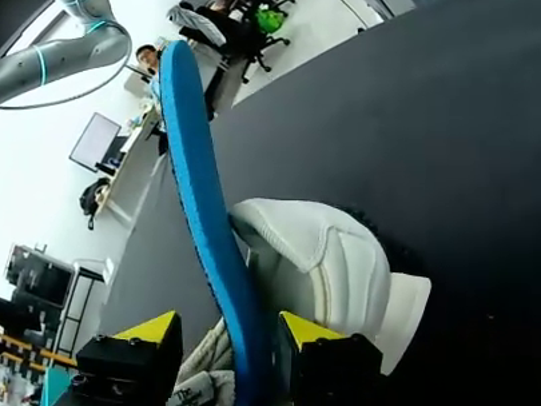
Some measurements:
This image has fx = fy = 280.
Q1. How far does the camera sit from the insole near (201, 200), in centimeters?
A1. About 10.5 centimeters from the camera.

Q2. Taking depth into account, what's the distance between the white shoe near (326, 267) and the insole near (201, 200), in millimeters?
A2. Estimated: 58 millimeters.

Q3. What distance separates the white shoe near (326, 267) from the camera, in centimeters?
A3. I'd estimate 11.4 centimeters.

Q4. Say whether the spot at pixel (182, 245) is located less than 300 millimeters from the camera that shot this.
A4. no

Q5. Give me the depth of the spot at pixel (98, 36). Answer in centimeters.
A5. About 46.8 centimeters.

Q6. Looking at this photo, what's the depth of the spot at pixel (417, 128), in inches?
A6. Approximately 8.3 inches.

